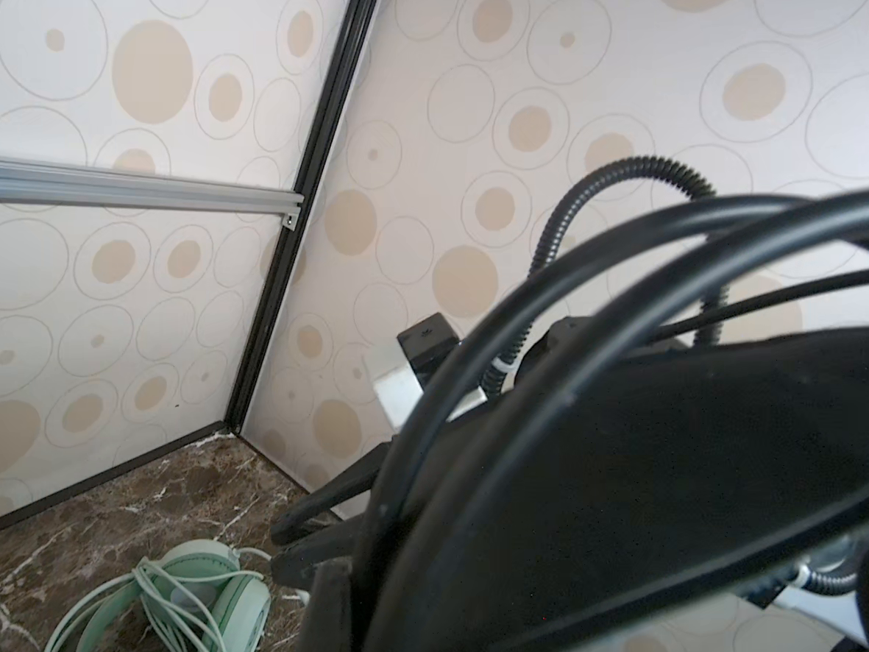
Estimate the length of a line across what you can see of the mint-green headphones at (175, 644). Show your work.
Real size ~ 21.8 cm
Edge pixels: (46, 644), (256, 644)
Size in the image = 256 - 46 = 210 px
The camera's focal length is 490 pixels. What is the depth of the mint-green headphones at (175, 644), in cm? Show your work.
Depth = focal length * real size / size in the image = 490 * 21.8 / 210 = 50.9 cm
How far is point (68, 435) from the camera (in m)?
0.699
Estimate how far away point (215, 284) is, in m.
0.812
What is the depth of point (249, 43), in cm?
65.7
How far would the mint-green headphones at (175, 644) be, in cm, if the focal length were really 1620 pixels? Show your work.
Depth = focal length * real size / size in the image = 1620 * 21.8 / 210 = 168.2 cm
